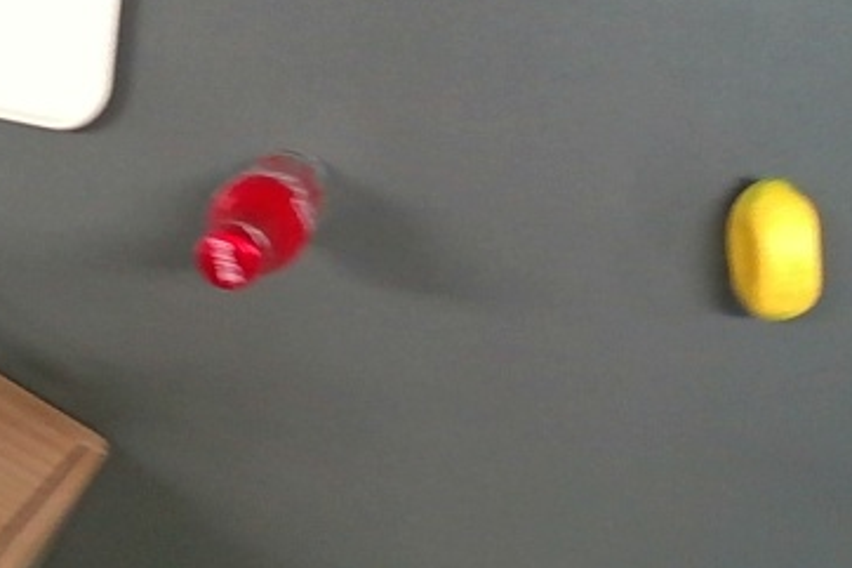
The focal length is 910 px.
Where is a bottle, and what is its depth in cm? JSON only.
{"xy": [264, 210], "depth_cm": 44.1}
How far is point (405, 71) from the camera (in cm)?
54.3
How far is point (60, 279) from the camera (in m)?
0.594
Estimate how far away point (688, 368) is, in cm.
59.1
